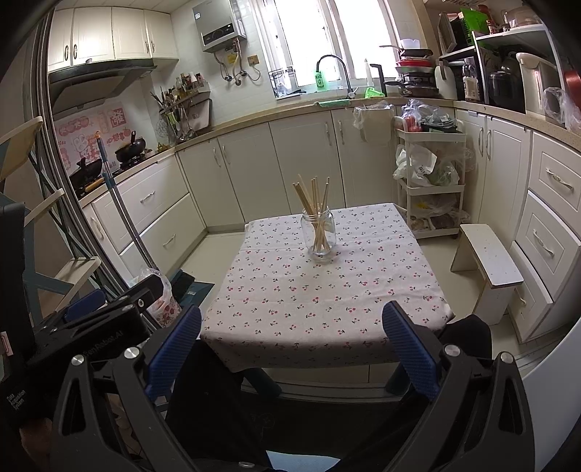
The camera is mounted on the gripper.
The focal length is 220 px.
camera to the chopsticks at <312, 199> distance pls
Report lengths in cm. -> around 55.3 cm
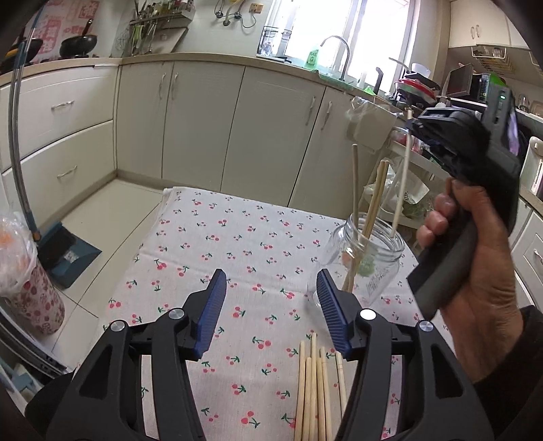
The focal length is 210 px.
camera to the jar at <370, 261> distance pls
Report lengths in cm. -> around 17.1 cm
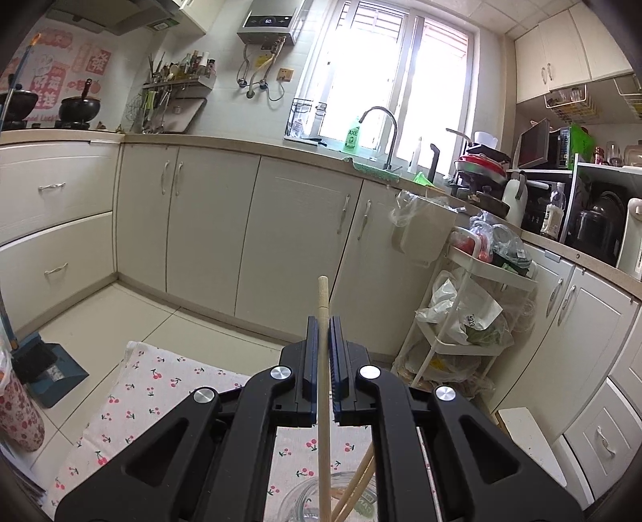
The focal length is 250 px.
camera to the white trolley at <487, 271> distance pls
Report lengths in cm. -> around 60.6 cm
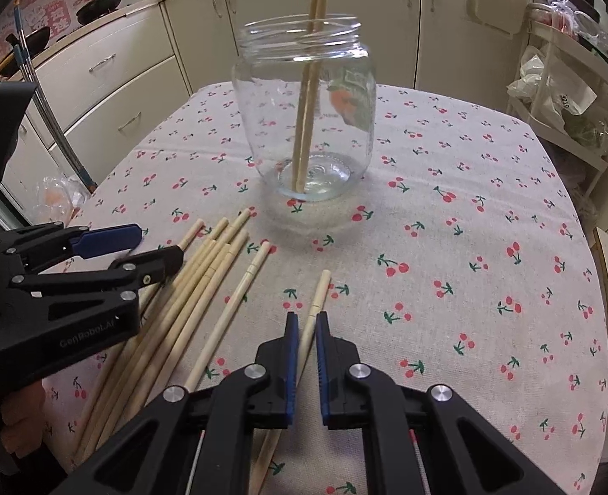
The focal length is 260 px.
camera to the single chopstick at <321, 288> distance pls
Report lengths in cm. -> around 14.0 cm
